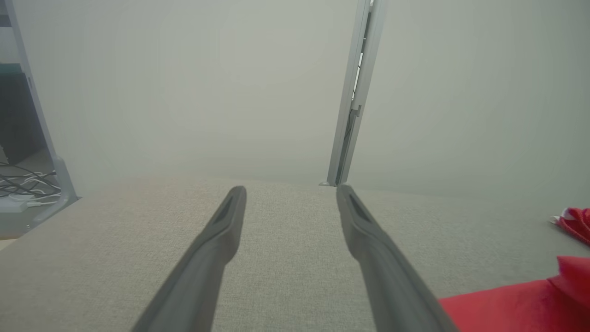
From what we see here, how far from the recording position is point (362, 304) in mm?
220

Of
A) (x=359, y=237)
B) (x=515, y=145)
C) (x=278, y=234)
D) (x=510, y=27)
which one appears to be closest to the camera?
(x=359, y=237)

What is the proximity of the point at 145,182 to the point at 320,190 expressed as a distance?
33.0cm

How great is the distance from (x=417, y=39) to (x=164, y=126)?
753 mm

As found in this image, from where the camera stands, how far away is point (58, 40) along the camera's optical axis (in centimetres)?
56.5

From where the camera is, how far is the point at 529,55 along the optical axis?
0.583 metres

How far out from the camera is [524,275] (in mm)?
269

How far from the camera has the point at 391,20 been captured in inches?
22.50

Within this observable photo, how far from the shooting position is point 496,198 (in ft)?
2.486

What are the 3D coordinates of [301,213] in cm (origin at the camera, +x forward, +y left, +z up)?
(35.7, -1.0, -5.9)

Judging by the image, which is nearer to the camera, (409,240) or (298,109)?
(409,240)

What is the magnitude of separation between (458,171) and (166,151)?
0.943 meters

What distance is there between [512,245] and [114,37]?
3.165 feet

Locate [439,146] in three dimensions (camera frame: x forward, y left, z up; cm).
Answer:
(69.7, -45.0, 9.2)

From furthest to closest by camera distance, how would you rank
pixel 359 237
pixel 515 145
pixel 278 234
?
1. pixel 515 145
2. pixel 278 234
3. pixel 359 237

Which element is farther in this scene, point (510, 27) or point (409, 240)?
point (510, 27)

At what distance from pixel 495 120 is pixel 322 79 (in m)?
0.537

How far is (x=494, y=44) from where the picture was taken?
57.9 centimetres

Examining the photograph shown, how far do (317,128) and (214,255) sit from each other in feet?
2.081

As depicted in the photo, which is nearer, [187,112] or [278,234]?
[278,234]

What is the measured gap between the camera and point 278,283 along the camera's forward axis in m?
0.235

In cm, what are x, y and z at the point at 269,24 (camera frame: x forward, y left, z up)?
(56.9, 6.4, 38.8)

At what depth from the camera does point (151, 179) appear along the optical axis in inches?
16.93
